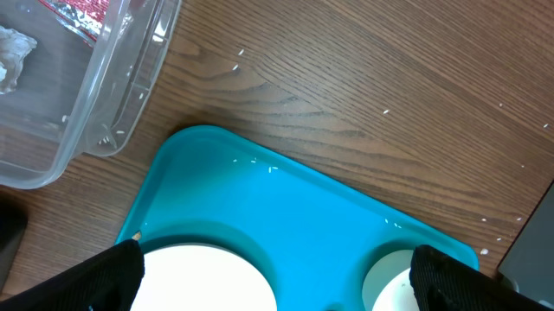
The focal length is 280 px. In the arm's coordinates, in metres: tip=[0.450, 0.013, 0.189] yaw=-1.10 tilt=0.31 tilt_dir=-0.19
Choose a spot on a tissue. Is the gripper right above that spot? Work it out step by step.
Tissue: pixel (18, 44)
Going straight down, the gripper lands at: (240, 150)
Offset right in the image ≈ -0.173 m
Offset up in the image ≈ 0.090 m
Image right, in the arm's axes = (cos(yaw), sin(yaw)) = (cos(-1.10), sin(-1.10)) = (0.454, -0.891)
Image up, in the arm's axes = (-sin(yaw), cos(yaw)) = (0.891, 0.454)
Move = offset right × image right + offset up × image up = -0.173 × (0.454, -0.891) + 0.090 × (0.891, 0.454) = (0.002, 0.195) m
New position = tip + move = (0.450, 0.013) + (0.002, 0.195) = (0.452, 0.208) m
Distance to move = √(0.002² + 0.195²) = 0.195 m
Lined up (within 0.02 m)? 0.195 ≥ 0.02, so no
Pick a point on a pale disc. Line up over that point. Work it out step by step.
Pale disc: pixel (201, 279)
Going straight down, the gripper lands at: (240, 150)
Offset right in the image ≈ -0.043 m
Offset up in the image ≈ -0.136 m
Image right, in the arm's axes = (cos(yaw), sin(yaw)) = (cos(-1.10), sin(-1.10)) = (0.454, -0.891)
Image up, in the arm's axes = (-sin(yaw), cos(yaw)) = (0.891, 0.454)
Move = offset right × image right + offset up × image up = -0.043 × (0.454, -0.891) + (-0.136) × (0.891, 0.454) = (-0.141, -0.023) m
New position = tip + move = (0.450, 0.013) + (-0.141, -0.023) = (0.309, -0.010) m
Distance to move = √((-0.141)² + (-0.023)²) = 0.143 m
Already lined up (within 0.02 m)? 0.143 ≥ 0.02, so no
